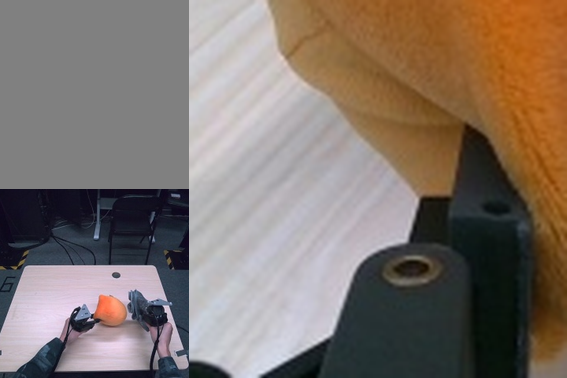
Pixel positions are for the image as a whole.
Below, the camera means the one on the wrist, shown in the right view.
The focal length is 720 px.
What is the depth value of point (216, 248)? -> 19.7 centimeters
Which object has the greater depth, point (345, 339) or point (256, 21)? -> point (256, 21)
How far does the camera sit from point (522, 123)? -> 7.6 centimeters
